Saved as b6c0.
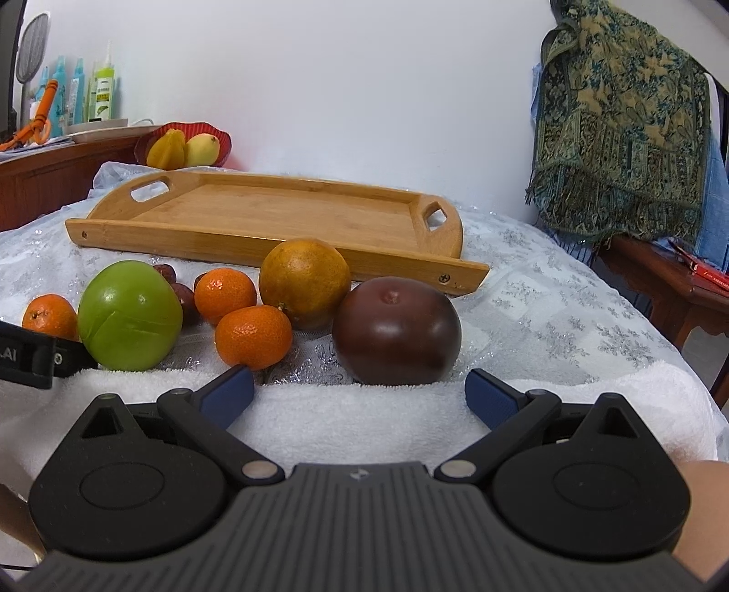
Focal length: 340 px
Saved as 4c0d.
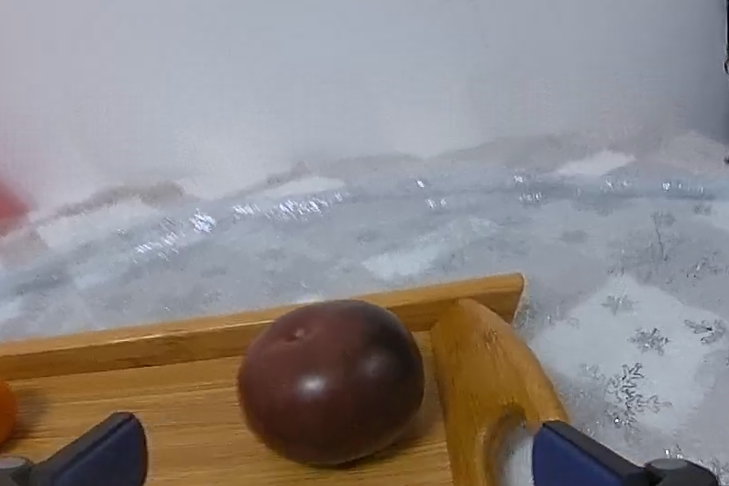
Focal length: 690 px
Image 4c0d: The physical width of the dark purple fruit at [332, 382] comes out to 6.6 cm.
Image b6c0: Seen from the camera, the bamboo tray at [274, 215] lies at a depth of 34.3 cm.
